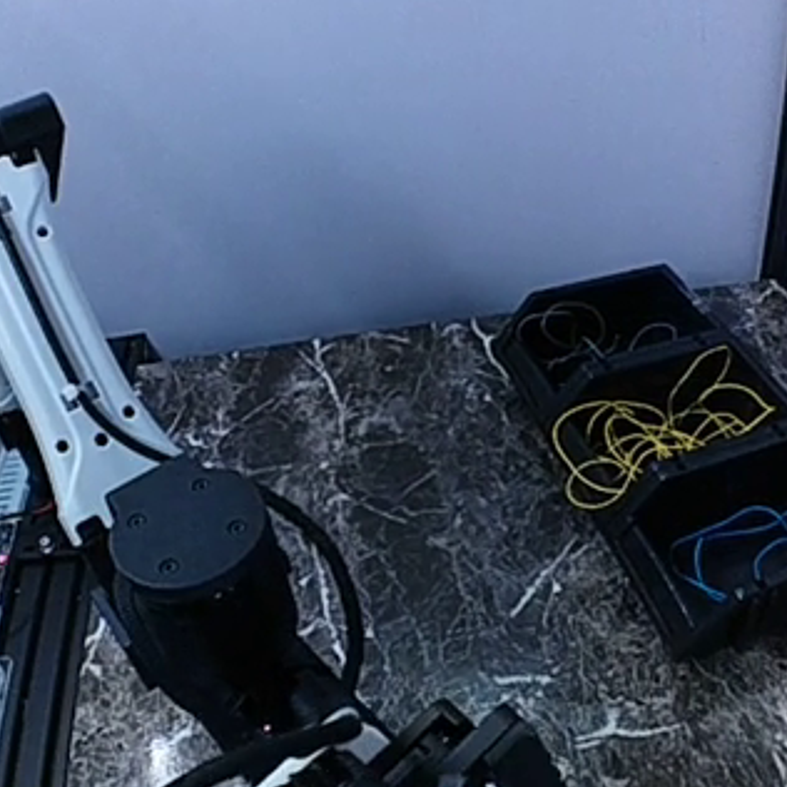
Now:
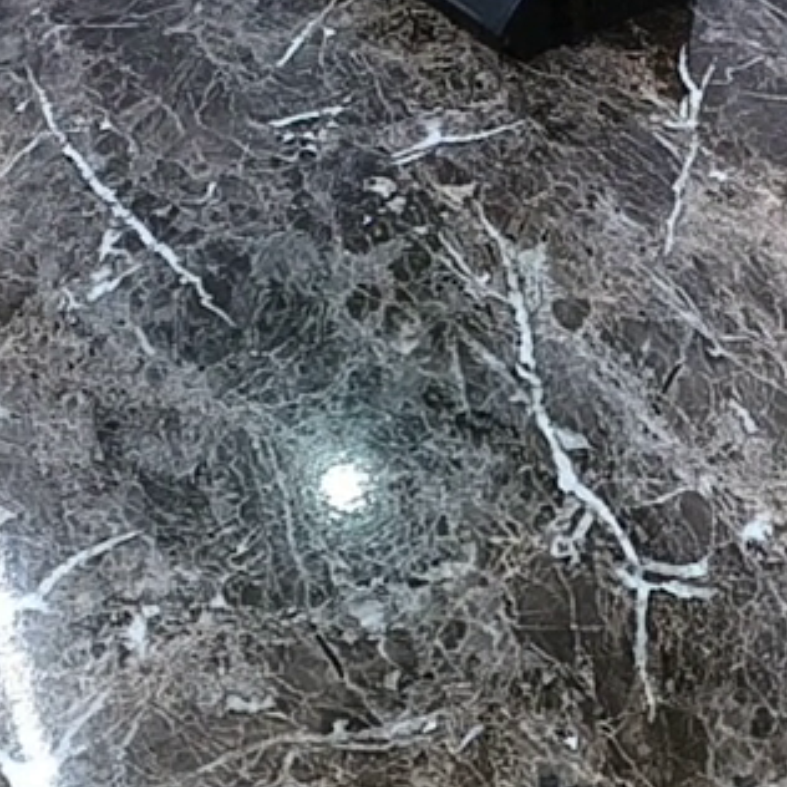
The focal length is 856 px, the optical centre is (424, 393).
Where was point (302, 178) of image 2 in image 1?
hidden
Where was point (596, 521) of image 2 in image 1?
out of view
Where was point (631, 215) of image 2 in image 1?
out of view
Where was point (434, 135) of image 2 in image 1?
[611, 725]
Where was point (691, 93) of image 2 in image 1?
out of view
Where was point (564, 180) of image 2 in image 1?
out of view
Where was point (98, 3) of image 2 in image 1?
[377, 479]
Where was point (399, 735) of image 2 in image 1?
out of view
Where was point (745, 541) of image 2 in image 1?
out of view
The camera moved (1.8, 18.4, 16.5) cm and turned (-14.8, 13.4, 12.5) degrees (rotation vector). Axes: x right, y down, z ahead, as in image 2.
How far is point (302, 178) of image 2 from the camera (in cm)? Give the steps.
Match in image 1: hidden, so can't triangulate
Depth by eye ≈ 39.4 cm
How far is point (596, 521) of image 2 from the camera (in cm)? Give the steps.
Match in image 1: out of view, so can't triangulate
Depth by eye ≈ 28.9 cm
